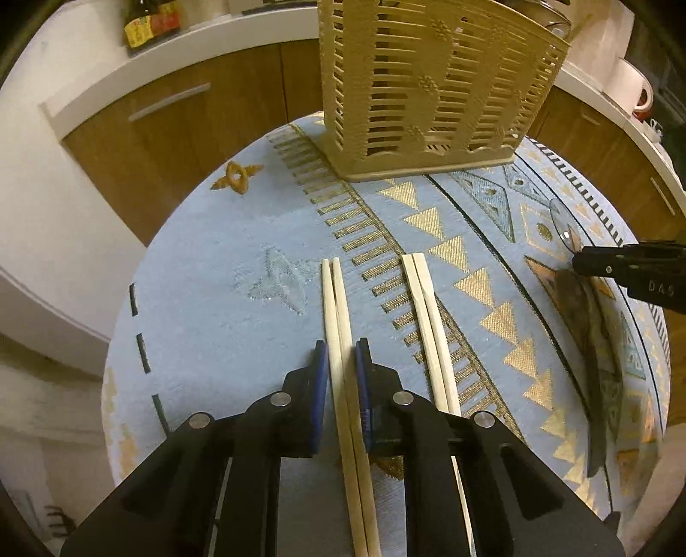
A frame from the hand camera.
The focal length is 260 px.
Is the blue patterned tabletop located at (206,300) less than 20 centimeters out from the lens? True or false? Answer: true
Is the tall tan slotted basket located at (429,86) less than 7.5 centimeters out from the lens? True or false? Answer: false
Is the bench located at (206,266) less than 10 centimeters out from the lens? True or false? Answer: false
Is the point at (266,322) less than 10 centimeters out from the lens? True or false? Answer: false
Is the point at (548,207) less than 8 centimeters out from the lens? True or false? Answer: false
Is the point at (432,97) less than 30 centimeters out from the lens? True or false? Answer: true
